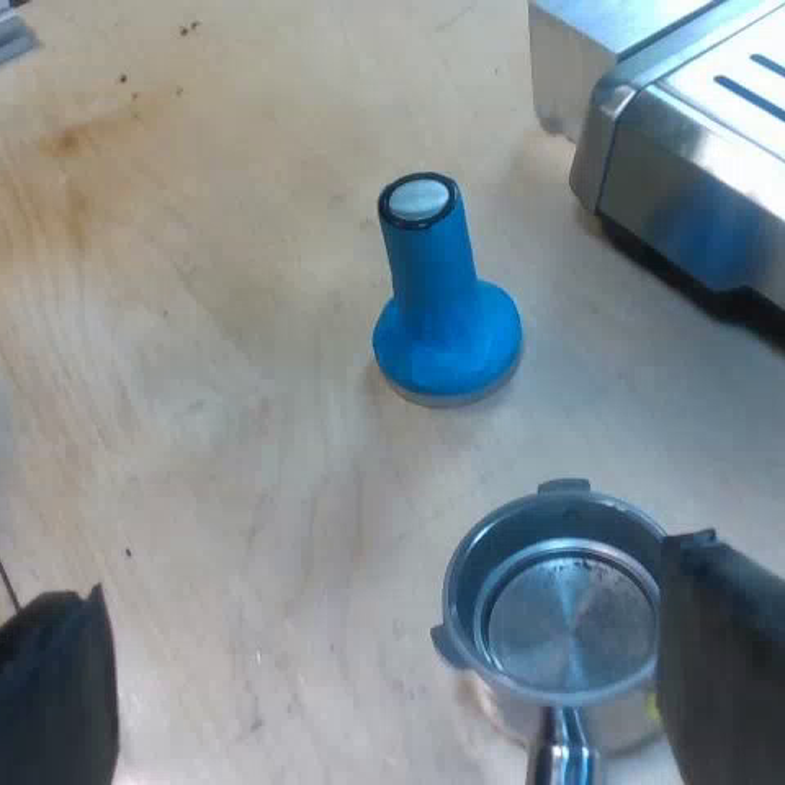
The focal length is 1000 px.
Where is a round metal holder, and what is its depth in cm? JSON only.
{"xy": [555, 614], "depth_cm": 26.0}
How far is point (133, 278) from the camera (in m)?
0.401
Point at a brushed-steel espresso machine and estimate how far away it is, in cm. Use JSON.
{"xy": [697, 123], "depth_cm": 30.8}
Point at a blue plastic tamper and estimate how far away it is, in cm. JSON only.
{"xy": [444, 303], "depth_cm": 31.4}
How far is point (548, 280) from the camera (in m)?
0.358
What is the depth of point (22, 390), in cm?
37.6
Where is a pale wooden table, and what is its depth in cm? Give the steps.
Location: (190, 376)
Edges: (14, 589), (594, 229)
Size in the image = sqrt((594 - 14)^2 + (589 - 229)^2) = 683 px
Actual size ≈ 23.7 cm
Distance from the camera = focal length * actual size / size in the image = 1000 * 23.7 / 683 = 34.7 cm
